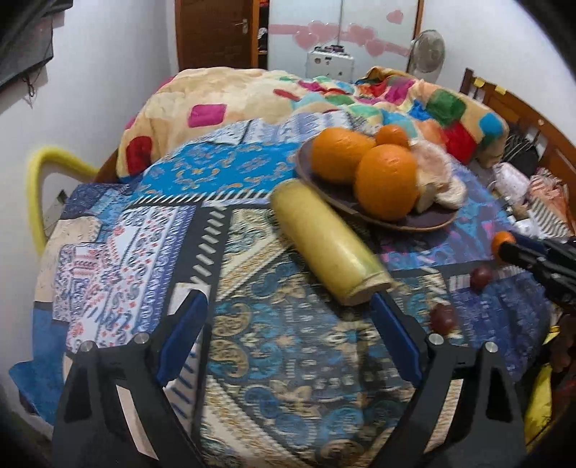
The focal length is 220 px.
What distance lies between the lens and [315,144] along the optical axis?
19.5 cm

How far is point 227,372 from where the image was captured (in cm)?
10.6

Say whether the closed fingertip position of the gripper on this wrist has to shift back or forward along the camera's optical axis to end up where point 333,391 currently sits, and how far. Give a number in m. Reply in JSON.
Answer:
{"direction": "back", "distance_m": 0.032}

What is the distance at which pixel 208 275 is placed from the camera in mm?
151

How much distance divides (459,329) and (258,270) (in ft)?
0.531

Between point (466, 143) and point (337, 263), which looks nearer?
point (337, 263)

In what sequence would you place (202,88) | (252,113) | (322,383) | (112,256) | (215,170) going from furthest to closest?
(202,88) → (252,113) → (215,170) → (112,256) → (322,383)

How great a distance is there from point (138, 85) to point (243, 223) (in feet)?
6.815

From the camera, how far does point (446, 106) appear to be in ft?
1.688

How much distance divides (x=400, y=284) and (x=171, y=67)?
2919 mm

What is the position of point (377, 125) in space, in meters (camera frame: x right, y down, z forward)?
(0.209, -0.253, 0.452)

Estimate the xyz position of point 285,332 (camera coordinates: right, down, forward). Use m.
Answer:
(-0.002, 0.061, 0.126)

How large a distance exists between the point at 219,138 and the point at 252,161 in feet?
0.580

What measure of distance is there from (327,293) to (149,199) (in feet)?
0.676

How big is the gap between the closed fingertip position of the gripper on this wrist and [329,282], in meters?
0.025

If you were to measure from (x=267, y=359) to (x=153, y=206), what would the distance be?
187 millimetres

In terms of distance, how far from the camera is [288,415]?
88 millimetres

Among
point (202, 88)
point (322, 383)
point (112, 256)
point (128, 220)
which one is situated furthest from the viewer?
point (202, 88)

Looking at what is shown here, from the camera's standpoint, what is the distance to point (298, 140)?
16.43 inches

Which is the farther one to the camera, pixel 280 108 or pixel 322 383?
pixel 280 108

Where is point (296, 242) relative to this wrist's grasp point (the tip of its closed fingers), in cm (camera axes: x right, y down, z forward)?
(0.6, -2.8, 2.1)

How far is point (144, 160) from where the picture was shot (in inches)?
18.51

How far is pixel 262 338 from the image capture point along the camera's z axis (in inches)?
4.84

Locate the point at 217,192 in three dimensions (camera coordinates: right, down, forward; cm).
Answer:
(-7.3, -4.1, 21.4)

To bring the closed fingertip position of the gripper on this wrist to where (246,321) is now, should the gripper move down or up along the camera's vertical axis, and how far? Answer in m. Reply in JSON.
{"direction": "down", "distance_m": 0.021}

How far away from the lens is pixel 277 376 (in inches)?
4.17

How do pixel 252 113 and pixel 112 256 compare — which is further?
pixel 252 113
